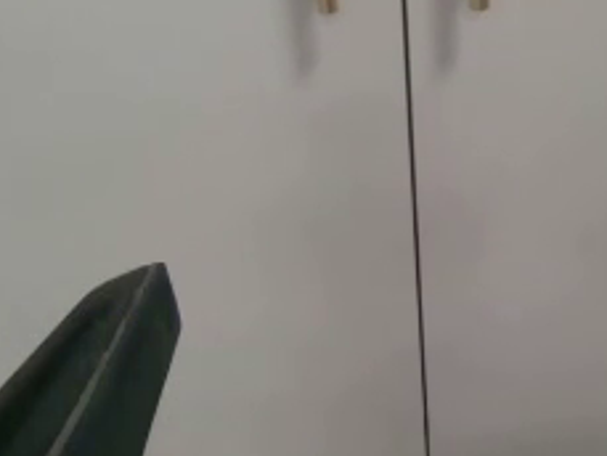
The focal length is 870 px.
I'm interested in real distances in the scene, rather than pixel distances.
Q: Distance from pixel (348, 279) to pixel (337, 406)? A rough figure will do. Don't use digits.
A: thirteen centimetres
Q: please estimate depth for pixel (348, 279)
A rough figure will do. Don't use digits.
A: sixty centimetres
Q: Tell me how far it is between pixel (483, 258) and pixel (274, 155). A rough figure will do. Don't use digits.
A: sixteen centimetres
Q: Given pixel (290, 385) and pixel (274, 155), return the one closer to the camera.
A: pixel (274, 155)
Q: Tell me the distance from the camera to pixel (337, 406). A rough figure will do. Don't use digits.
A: sixty-eight centimetres
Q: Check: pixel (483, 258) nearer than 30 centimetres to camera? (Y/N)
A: N
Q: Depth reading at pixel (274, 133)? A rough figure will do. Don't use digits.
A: fifty-five centimetres
